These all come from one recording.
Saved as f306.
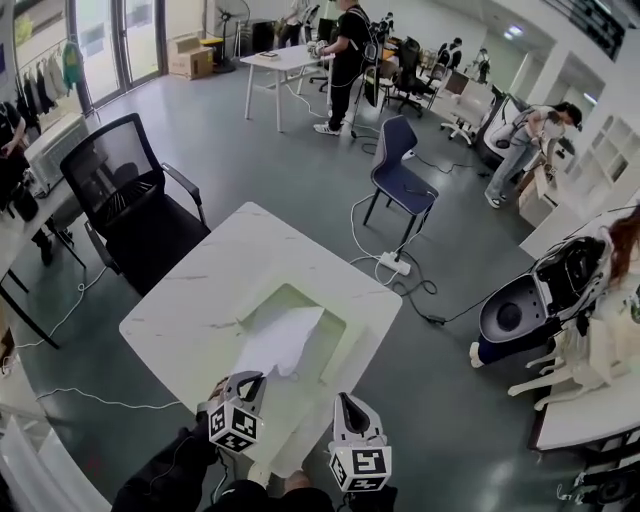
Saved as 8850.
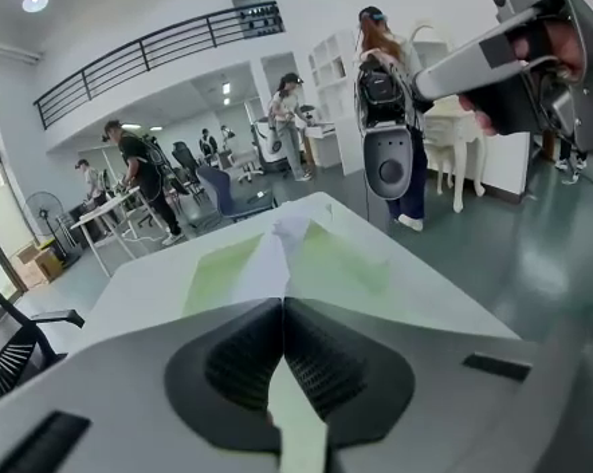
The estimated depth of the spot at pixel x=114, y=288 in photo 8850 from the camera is 0.5 meters.
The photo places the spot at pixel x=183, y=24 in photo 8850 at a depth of 2.8 meters.
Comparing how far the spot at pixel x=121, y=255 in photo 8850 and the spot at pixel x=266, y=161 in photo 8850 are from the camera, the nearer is the spot at pixel x=121, y=255 in photo 8850.
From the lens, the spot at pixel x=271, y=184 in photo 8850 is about 3.8 meters away.
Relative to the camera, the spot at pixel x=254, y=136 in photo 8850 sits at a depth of 3.9 meters.
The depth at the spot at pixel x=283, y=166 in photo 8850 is 4.1 meters.
